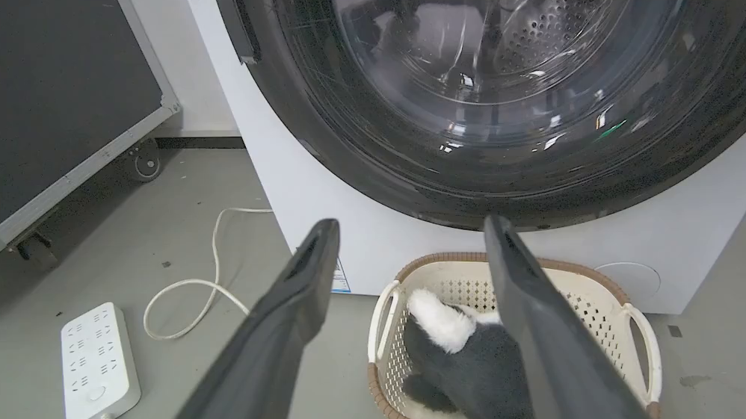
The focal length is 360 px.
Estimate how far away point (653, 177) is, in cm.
34.6
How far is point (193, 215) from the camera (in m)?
0.916
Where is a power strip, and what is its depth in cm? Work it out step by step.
Location: (101, 382)
Opposite edges: (64, 378), (133, 362)
Span in the image = sqrt((133 - 64)^2 + (378 - 362)^2) = 71 px
Physical span: about 11.3 cm
Depth = focal length * physical span / span in the image = 360 * 11.3 / 71 = 57.3 cm
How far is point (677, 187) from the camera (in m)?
0.401
